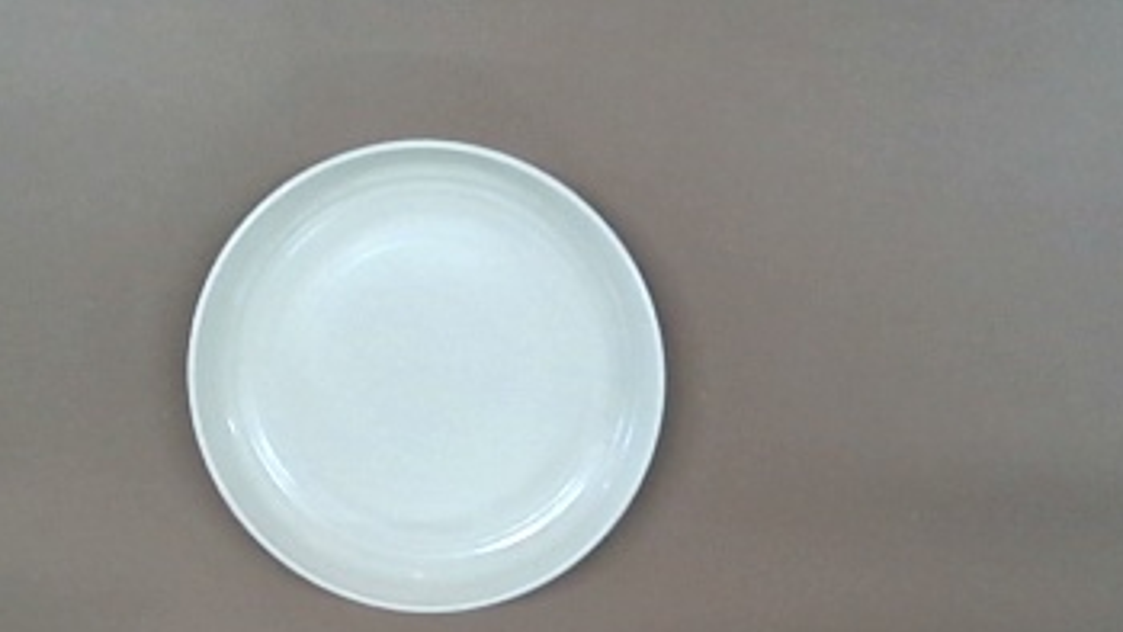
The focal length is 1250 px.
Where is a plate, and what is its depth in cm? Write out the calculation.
Position in the image: (425, 354)
Edges: (190, 376), (662, 376)
Size in pixels = 662 − 190 = 472 px
Physical size ≈ 19.9 cm
Depth = focal length × physical size ÷ size in pixels = 1250 × 19.9 ÷ 472 = 52.7 cm
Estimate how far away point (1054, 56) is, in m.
0.504
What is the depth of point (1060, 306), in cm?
52.7
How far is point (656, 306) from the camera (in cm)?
53.1
